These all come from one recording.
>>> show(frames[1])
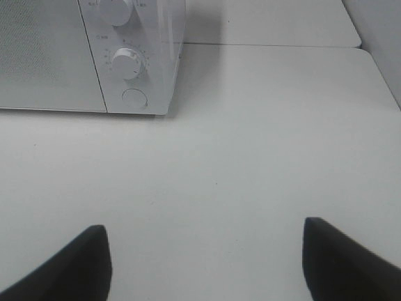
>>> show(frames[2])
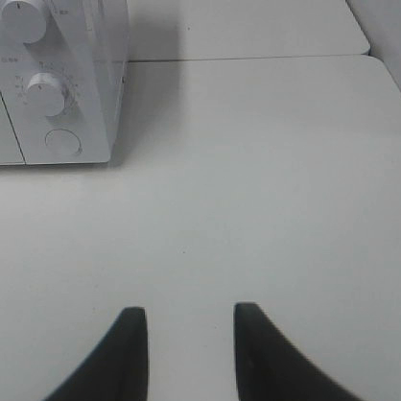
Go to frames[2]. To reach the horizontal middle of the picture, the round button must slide right.
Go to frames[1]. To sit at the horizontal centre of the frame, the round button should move right.
